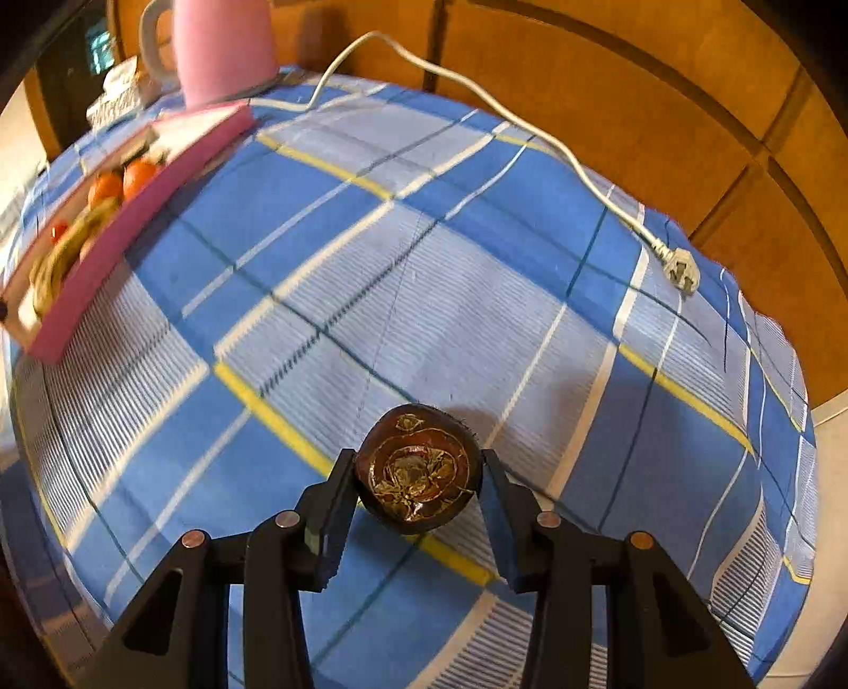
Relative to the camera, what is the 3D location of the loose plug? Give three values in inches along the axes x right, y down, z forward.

(8.8, -3.4, 7.7)

